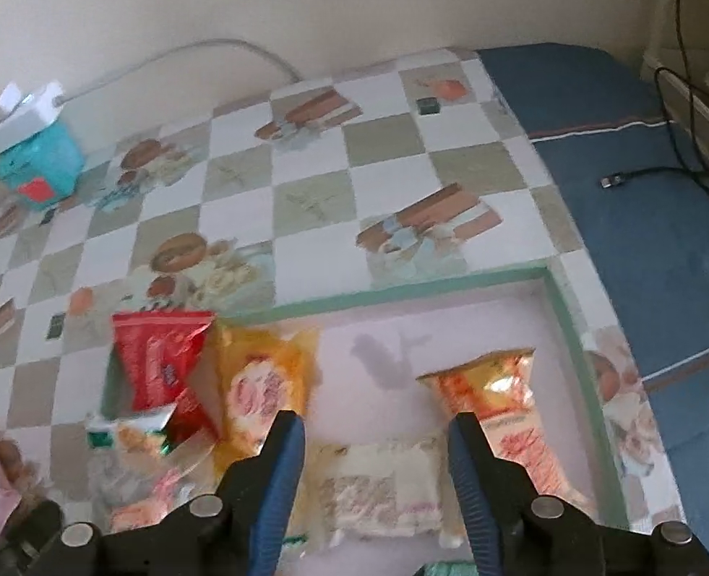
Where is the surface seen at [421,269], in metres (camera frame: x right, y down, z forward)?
(0.046, -0.012, 0.301)

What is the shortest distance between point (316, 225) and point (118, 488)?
0.762 ft

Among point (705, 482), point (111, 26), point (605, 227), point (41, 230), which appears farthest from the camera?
point (41, 230)

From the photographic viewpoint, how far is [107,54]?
1.225ft

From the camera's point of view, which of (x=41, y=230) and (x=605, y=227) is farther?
(x=41, y=230)

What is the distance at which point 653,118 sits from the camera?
0.35 meters

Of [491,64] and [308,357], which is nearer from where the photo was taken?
[308,357]

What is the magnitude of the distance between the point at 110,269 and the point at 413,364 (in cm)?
27.6

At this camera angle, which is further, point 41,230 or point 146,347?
point 41,230

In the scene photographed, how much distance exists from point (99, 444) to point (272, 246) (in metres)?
0.19

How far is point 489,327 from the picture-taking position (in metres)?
0.27

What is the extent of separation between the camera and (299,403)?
23.6 cm

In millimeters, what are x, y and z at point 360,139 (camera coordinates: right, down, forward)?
(5, -133, 385)

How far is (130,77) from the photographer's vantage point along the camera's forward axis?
407mm

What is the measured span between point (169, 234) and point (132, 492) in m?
0.23

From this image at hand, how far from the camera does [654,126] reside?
1.143ft

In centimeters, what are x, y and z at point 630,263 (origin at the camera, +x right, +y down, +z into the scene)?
(19.9, -2.0, 27.6)

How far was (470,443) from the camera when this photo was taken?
95 millimetres

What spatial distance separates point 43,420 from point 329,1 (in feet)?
1.54

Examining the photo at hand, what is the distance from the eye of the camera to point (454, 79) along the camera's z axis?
1.338 ft

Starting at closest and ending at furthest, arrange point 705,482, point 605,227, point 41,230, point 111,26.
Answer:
point 705,482 → point 605,227 → point 111,26 → point 41,230

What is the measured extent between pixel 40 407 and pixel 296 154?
0.32 meters

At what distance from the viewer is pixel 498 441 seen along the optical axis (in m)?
0.19
